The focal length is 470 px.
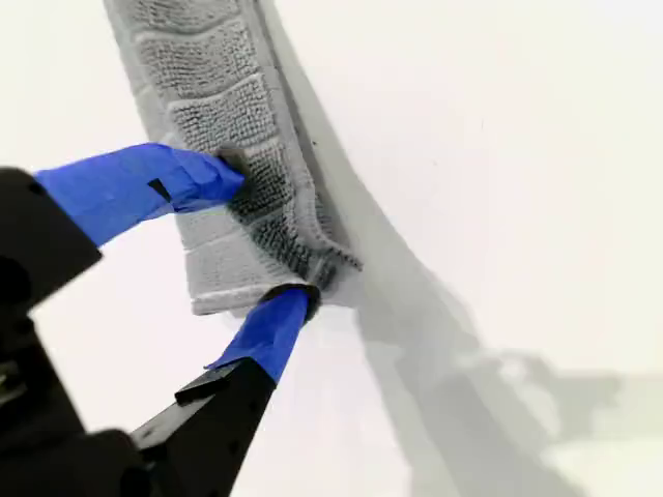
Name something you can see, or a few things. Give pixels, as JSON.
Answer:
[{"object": "towel", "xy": [223, 92]}]

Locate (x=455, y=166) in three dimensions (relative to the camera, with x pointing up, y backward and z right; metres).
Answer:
(0.026, -0.148, 0.038)

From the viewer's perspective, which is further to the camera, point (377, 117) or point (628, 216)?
point (377, 117)

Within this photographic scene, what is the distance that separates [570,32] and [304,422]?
0.16 m

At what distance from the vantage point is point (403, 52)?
14.9cm

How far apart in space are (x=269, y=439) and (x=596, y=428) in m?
0.12

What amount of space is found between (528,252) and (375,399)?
8.0 cm

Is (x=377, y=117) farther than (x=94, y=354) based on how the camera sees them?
No

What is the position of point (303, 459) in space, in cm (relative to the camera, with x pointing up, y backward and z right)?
(-8.8, -19.5, -1.3)

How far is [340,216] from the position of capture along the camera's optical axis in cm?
17.2

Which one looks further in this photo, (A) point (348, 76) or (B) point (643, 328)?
(A) point (348, 76)

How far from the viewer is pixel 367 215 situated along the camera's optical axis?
0.17 meters

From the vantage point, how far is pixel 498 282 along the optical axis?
147 mm

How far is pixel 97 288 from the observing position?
0.25 meters

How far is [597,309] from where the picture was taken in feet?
0.44

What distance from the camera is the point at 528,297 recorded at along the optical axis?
143 mm

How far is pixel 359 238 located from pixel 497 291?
0.166 feet

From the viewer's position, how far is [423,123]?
0.494ft
